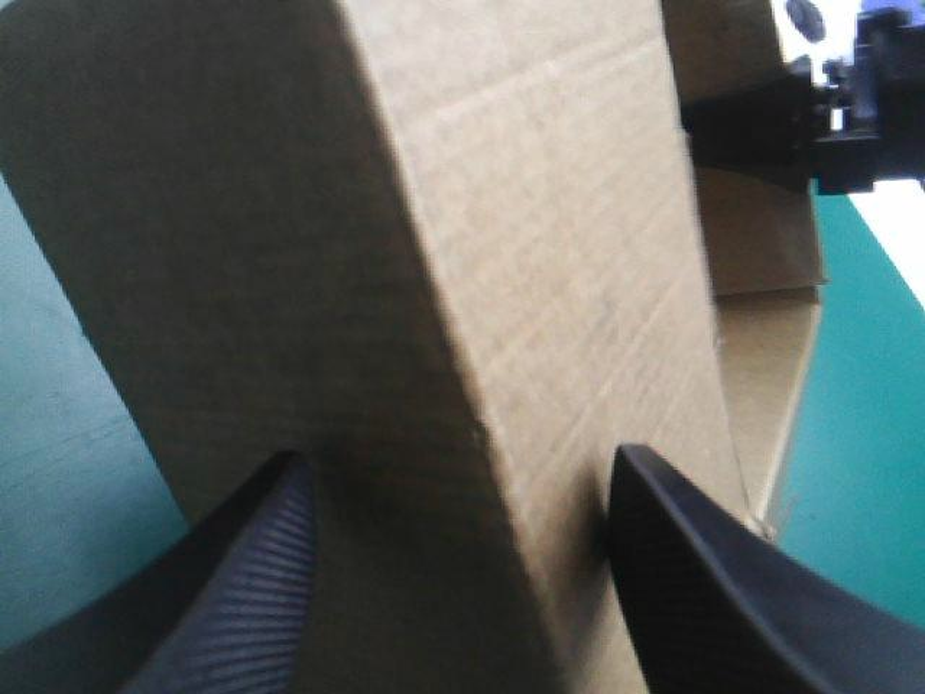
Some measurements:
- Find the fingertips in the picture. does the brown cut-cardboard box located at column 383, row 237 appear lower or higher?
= higher
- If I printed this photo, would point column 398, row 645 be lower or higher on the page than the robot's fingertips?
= lower
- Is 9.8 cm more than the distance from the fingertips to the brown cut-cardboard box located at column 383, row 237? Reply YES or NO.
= YES
